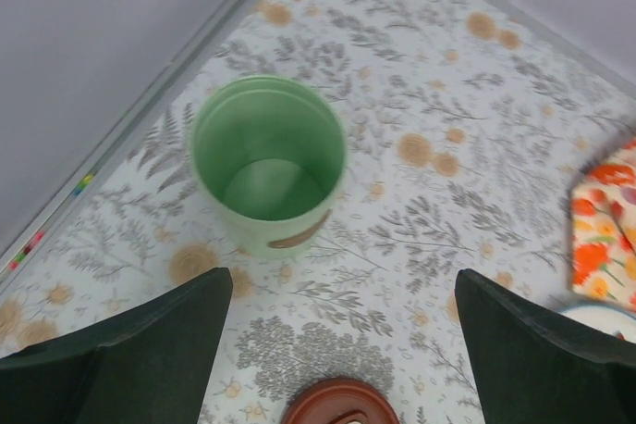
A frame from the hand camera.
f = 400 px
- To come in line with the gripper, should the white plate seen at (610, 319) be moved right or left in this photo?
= left
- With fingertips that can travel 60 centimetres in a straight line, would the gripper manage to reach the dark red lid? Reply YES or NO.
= YES
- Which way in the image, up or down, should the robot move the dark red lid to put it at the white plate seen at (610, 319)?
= up
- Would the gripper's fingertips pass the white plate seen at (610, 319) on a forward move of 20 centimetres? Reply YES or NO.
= YES
